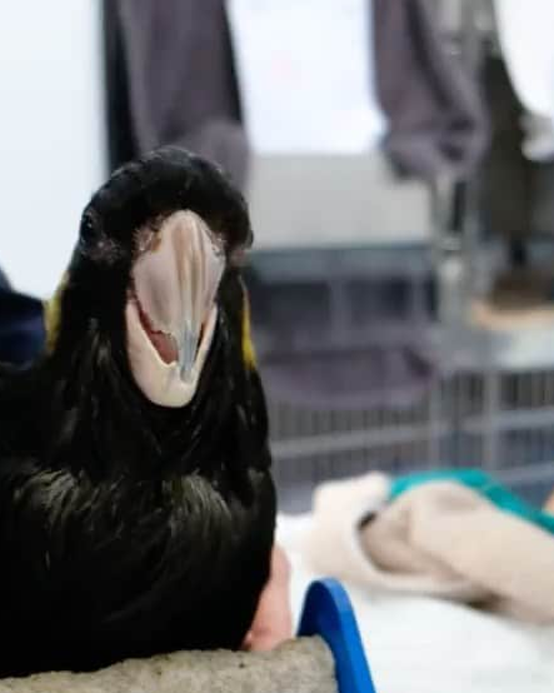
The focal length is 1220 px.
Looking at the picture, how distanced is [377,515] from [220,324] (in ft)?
1.43

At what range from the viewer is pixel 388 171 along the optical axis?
4.45 ft

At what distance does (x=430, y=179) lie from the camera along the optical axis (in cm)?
136

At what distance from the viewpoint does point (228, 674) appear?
427 millimetres

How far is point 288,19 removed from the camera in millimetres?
1306

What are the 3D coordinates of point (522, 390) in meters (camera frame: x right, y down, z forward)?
(0.33, 0.06, 1.63)

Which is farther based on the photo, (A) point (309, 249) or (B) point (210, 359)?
(A) point (309, 249)

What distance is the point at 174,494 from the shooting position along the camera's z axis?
41 cm

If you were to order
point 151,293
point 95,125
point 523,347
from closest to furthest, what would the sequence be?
point 151,293 → point 95,125 → point 523,347

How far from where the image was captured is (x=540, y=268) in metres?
1.59

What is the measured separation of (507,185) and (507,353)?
0.73ft

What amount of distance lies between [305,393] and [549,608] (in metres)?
0.69

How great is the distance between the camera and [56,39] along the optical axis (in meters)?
1.17

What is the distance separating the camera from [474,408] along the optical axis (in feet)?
5.10

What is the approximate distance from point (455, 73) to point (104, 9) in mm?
405

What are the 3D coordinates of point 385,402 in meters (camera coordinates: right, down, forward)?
(0.13, 0.06, 1.41)

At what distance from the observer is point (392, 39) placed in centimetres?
138

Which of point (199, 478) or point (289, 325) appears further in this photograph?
point (289, 325)

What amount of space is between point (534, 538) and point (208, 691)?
355 millimetres

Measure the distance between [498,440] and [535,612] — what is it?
836mm

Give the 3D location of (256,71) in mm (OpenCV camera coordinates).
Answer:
(-21, -286, 1288)

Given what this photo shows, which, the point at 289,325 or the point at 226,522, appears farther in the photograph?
the point at 289,325

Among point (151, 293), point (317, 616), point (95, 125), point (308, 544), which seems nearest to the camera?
point (151, 293)
